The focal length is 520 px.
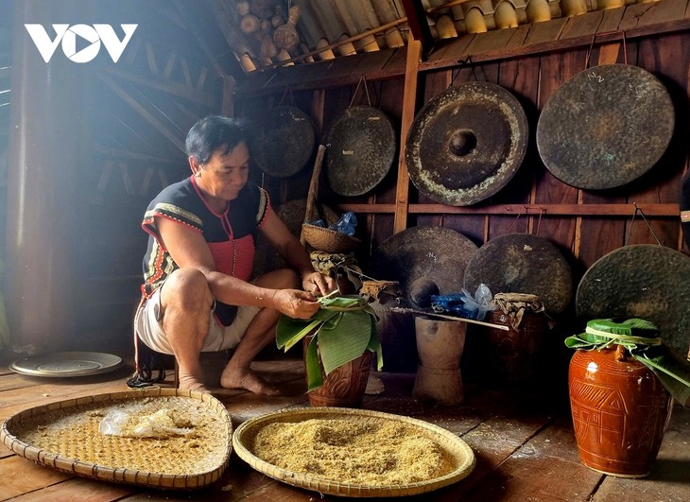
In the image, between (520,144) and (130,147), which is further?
(130,147)

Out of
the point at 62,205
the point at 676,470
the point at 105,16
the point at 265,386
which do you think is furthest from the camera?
the point at 105,16

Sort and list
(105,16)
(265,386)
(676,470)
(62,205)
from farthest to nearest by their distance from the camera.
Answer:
(105,16) > (62,205) > (265,386) > (676,470)

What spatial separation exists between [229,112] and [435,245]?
2121 mm

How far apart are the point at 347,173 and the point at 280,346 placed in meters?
1.96

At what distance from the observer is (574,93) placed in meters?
2.90

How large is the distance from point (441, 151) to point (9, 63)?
106 inches

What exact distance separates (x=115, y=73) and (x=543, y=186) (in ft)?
9.40

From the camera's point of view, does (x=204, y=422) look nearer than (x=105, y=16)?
Yes

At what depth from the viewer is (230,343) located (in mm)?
2506

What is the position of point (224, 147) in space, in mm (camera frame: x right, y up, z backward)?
(-513, 442, -2215)

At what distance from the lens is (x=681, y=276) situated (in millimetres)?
2541

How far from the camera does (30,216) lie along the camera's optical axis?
282cm

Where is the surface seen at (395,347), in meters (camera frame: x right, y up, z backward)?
(0.27, -0.52, -2.82)

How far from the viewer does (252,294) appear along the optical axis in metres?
2.04

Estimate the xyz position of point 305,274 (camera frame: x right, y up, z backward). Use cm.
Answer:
(-19, -11, -249)

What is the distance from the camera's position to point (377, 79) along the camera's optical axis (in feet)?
12.1

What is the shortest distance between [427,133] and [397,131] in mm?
270

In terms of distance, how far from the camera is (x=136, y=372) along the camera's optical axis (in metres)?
2.46

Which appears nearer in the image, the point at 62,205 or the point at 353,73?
the point at 62,205

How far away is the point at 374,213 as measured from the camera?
11.9 feet

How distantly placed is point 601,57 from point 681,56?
377 millimetres

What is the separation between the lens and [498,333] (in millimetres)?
2648
